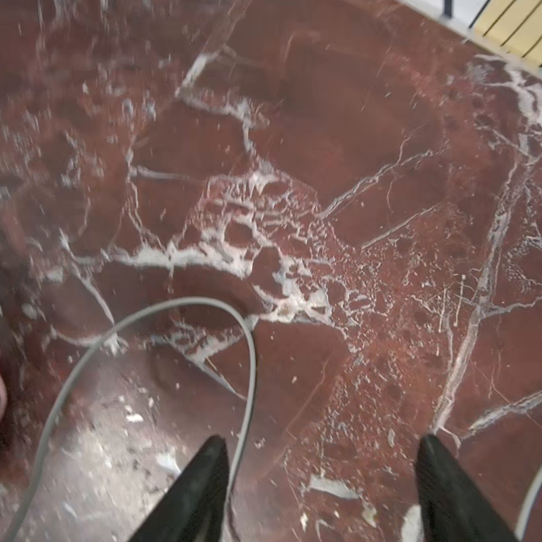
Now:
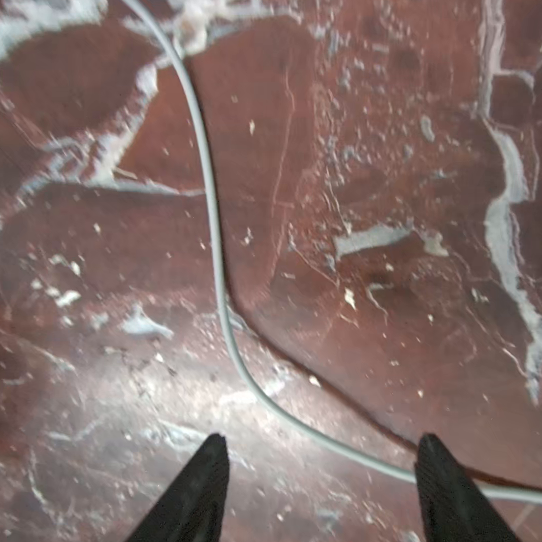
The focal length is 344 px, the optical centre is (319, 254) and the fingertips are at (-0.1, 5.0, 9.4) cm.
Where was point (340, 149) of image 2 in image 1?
[337, 421]
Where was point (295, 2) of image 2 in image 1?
[347, 327]
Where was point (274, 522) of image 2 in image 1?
out of view
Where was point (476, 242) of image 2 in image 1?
[395, 528]
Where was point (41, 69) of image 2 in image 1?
[198, 283]
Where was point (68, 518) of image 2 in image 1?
out of view
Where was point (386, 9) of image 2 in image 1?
[393, 358]
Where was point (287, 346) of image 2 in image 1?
[245, 533]
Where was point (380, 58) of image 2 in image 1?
[380, 382]
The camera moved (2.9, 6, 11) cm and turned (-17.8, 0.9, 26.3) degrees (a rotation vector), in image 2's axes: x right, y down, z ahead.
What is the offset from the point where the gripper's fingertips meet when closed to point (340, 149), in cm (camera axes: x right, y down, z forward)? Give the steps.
Match in image 1: (337, 421)
Lens distortion: small, but non-square pixels can throw off triangulation
Estimated depth ≈ 15.0 cm
Right of the camera ≈ 0.9 cm
Down from the camera ≈ -4.3 cm
From the fingertips = (right, down, depth) - fingertips = (0.9, -4.3, 15.0) - (-0.1, 5.0, 9.4) = (1.0, -9.3, 5.6) cm
Between the fingers? no
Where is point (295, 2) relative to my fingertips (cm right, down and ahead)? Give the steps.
Match in image 1: (347, 327)
Lens distortion: small, but non-square pixels can throw off triangulation
Estimated depth ≈ 14.5 cm
Right of the camera ≈ -1.0 cm
Down from the camera ≈ -10.0 cm
From the fingertips = (right, down, depth) - fingertips = (-1.0, -10.0, 14.5) - (-0.1, 5.0, 9.4) = (-0.9, -15.0, 5.1) cm
Between the fingers? no
